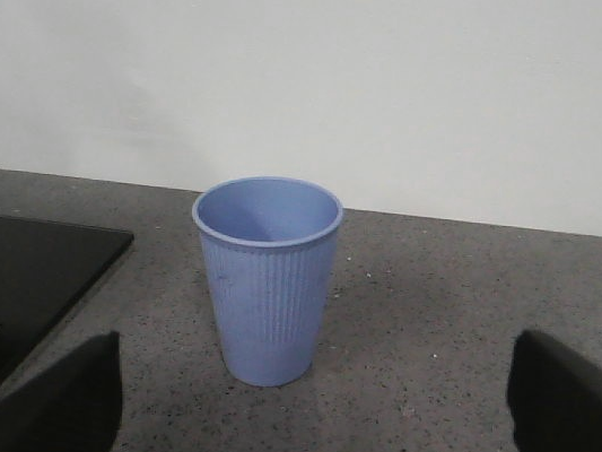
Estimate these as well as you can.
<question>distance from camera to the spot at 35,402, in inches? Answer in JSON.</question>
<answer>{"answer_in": 3.4}</answer>
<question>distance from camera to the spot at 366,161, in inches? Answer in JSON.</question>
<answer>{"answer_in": 20.7}</answer>
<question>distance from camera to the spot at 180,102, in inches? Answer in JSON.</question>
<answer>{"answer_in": 20.8}</answer>
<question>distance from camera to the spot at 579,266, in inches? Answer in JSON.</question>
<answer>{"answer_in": 18.1}</answer>
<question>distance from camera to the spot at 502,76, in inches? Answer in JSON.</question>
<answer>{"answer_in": 18.4}</answer>
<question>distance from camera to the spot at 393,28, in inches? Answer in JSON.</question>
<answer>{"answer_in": 18.4}</answer>
